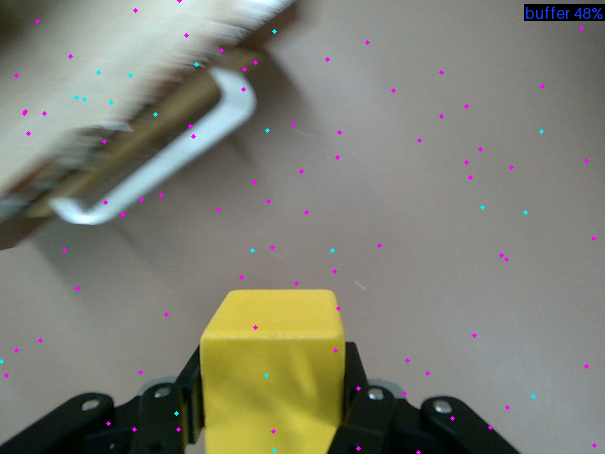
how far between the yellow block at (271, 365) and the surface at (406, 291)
32.7 cm.
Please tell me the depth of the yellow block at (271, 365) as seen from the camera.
13.5 cm.
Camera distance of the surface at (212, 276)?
43.2 cm.
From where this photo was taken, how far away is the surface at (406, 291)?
43.3 cm.
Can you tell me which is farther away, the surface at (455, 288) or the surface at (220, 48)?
The surface at (455, 288).
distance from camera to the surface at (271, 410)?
13.6 cm.
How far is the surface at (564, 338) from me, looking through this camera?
43.6 cm.
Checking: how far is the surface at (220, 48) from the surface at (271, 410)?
23.1 cm.
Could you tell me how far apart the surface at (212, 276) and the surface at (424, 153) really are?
28.6 cm.
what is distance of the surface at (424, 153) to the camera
41.8 cm.
